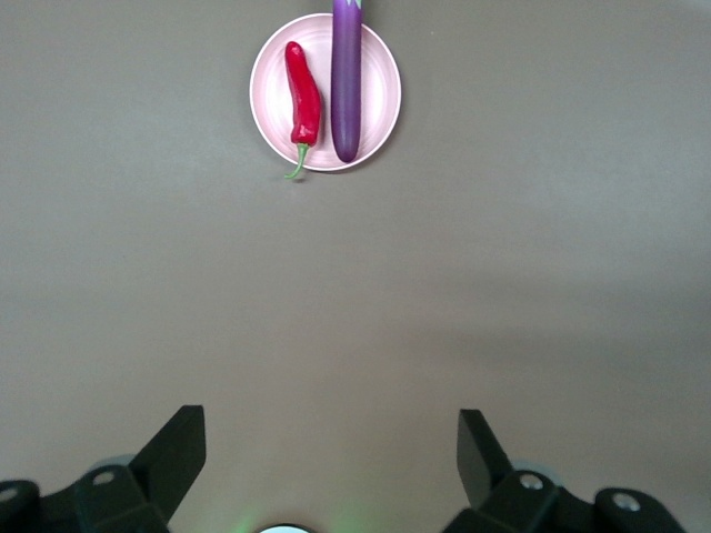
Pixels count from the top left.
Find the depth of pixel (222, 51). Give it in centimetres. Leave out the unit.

57.9

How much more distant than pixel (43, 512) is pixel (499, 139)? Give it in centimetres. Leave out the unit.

49.5

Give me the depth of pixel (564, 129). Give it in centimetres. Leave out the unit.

59.2

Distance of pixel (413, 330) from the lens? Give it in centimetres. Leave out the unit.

63.4

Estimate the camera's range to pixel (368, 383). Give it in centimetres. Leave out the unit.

64.6

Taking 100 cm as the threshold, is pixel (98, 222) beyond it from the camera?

no

